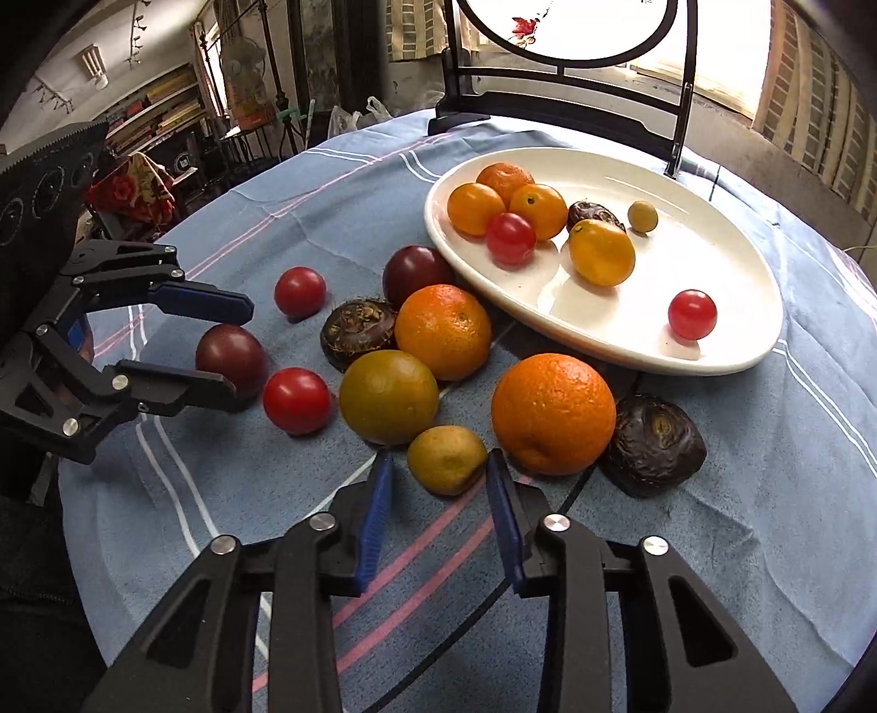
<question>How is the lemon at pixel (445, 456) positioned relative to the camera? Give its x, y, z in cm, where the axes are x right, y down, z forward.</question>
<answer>(0.2, 2.8, 11.1)</answer>
